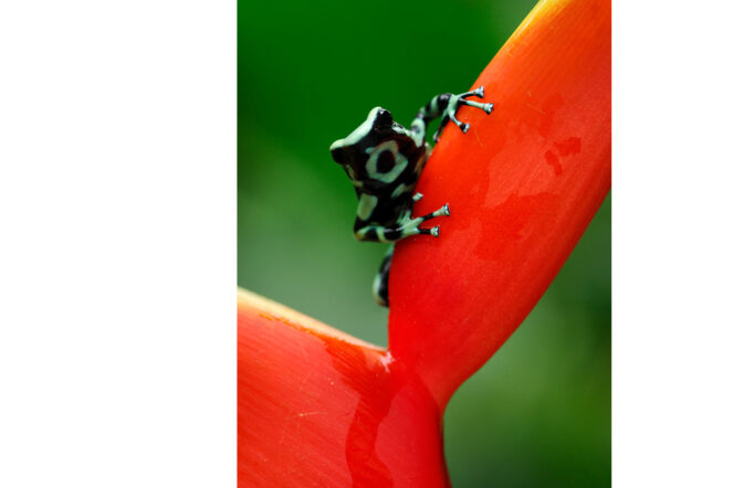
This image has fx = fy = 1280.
The depth of the frog at (x=395, y=174) is 173 millimeters.
